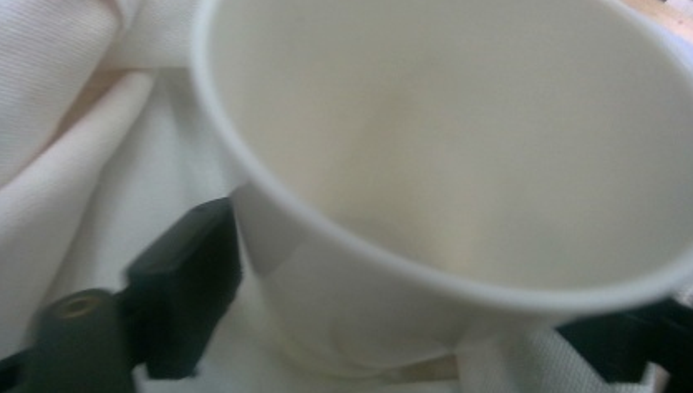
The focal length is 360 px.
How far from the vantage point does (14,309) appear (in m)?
0.086

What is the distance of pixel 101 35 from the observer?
93mm

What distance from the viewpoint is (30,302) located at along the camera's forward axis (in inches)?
3.33

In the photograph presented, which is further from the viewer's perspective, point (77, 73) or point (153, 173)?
point (153, 173)

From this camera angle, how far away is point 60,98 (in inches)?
3.48

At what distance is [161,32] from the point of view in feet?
0.367

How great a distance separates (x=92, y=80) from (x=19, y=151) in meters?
0.036

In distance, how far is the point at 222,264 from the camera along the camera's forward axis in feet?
0.243

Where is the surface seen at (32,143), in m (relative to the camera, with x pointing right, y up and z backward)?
(-0.074, 0.013, -0.084)

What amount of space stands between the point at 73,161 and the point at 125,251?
29 millimetres

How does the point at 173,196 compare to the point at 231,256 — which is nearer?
the point at 231,256

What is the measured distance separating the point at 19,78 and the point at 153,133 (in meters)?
0.042

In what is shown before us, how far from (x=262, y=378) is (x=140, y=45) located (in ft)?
0.357

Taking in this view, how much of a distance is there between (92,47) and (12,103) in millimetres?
24

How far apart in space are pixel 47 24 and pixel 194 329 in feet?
0.252

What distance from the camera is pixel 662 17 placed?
32.2 centimetres

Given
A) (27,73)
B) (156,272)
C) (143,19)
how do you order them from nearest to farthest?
(156,272), (27,73), (143,19)

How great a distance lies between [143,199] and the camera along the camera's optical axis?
11.4cm

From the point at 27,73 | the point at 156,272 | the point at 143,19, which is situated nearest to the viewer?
the point at 156,272

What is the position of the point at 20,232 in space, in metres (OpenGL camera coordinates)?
(-0.073, -0.008, -0.080)

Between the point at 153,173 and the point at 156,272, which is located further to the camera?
the point at 153,173

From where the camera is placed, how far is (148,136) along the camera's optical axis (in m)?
0.118

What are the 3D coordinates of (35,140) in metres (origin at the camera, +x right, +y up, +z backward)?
(-0.074, 0.013, -0.085)
